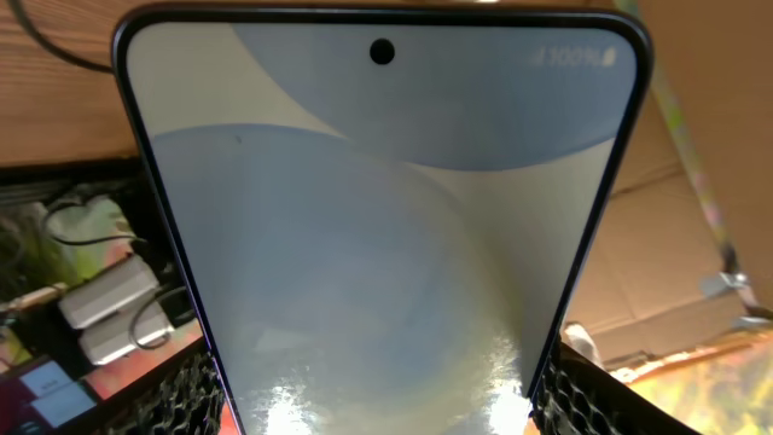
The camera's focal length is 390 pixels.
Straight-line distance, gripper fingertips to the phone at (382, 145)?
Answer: 5.7 centimeters
